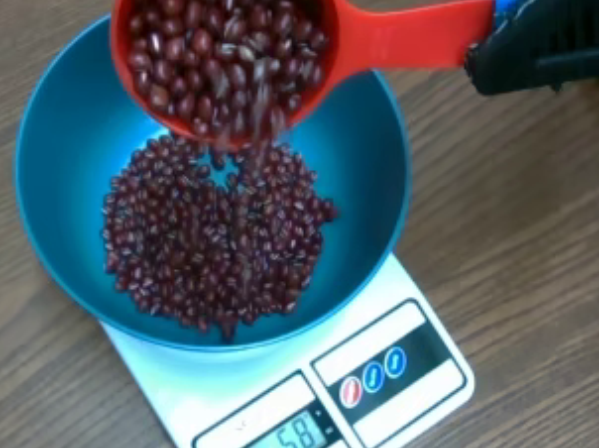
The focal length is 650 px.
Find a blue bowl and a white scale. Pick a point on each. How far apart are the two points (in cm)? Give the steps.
Blue bowl: at (86, 123), depth ≈ 31.0 cm
White scale: at (288, 413), depth ≈ 32.9 cm
Difference across the image ≈ 17.3 cm
Depth difference = 32.9 − 31.0 = 1.9 cm
Distance = √(difference across the image² + depth difference²) = √(17.3² + 1.9²) = 17.4 cm
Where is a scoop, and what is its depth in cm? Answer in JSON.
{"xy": [421, 36], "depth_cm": 18.1}
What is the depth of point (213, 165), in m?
0.332
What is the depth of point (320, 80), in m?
0.187
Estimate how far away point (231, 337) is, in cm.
31.0
